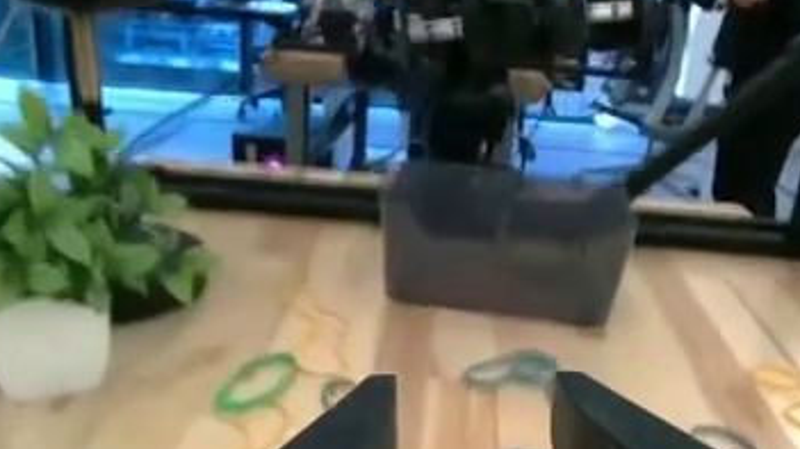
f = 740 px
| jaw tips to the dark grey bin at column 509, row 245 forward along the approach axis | 43 centimetres |
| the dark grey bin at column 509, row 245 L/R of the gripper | right |
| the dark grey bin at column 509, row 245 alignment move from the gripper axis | 6 centimetres to the right, then 11 centimetres down |
